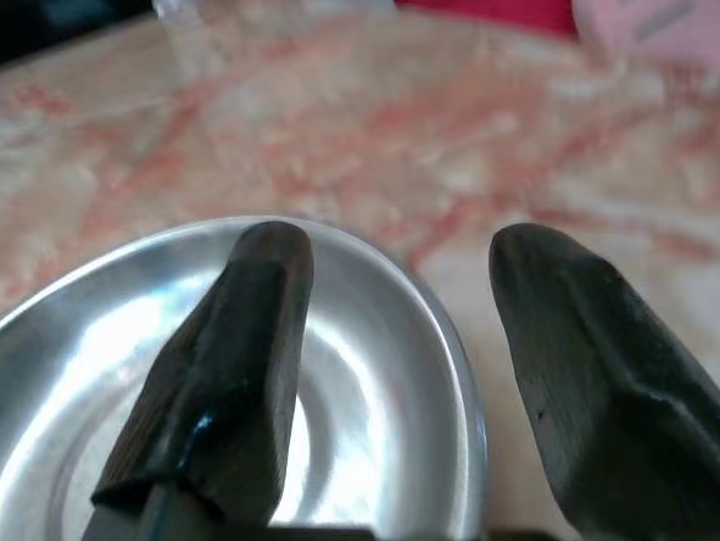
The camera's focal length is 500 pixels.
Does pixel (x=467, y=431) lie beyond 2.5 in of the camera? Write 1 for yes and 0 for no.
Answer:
1
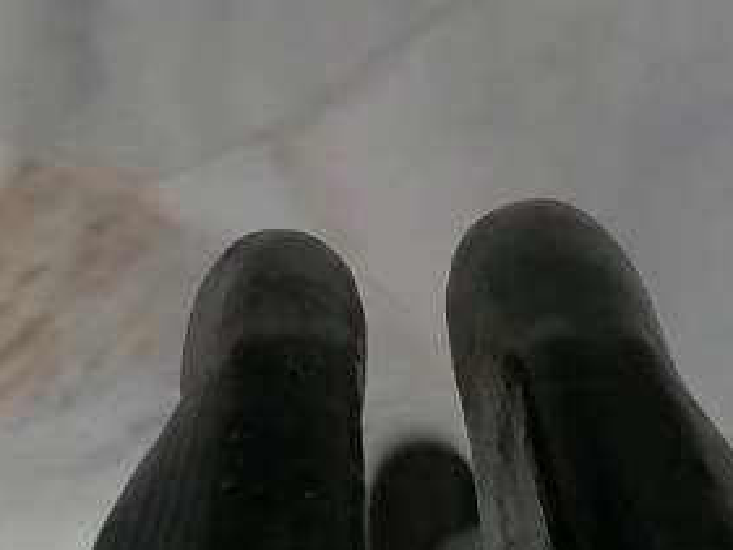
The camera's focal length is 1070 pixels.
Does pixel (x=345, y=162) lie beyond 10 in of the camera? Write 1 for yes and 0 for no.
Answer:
1
